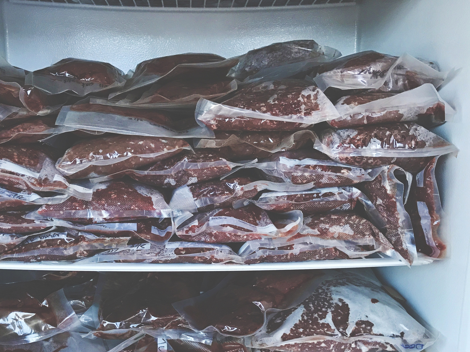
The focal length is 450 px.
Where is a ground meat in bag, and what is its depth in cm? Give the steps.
Pixel: (344, 321)
Edges: (247, 340), (429, 331)
Size in the image = sqrt((429 - 247)^2 + (340 - 331)^2) = 182 px
Real size: about 24.9 cm
Depth = focal length * real size / size in the image = 450 * 24.9 / 182 = 61.6 cm
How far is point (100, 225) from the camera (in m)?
0.580
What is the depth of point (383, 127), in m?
0.558
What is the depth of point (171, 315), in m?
0.625
